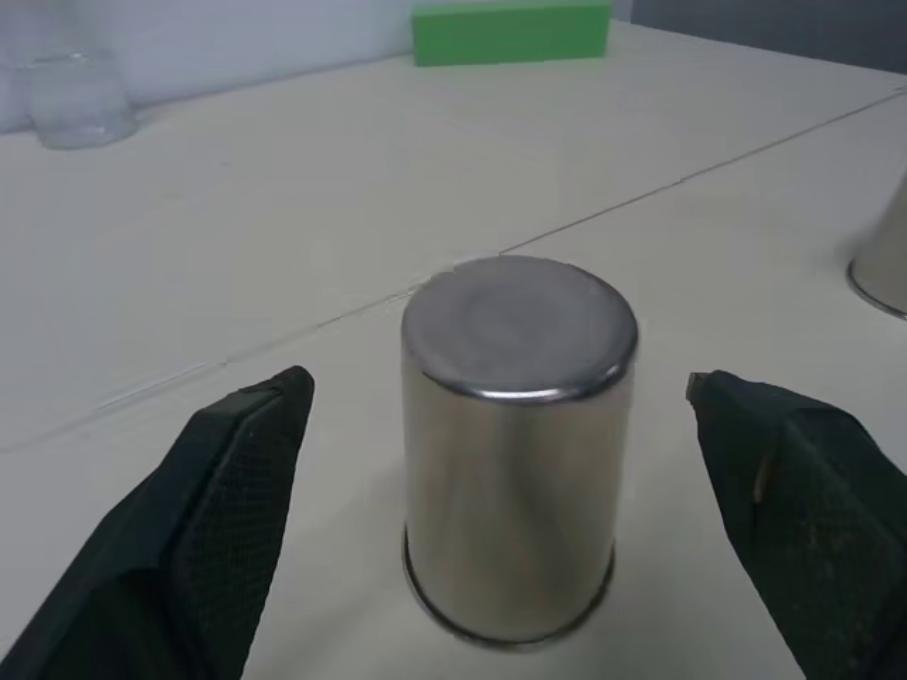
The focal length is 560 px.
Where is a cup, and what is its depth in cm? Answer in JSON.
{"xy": [517, 441], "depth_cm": 10.1}
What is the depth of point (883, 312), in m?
0.239
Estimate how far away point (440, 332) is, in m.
0.110
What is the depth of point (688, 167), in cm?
35.8
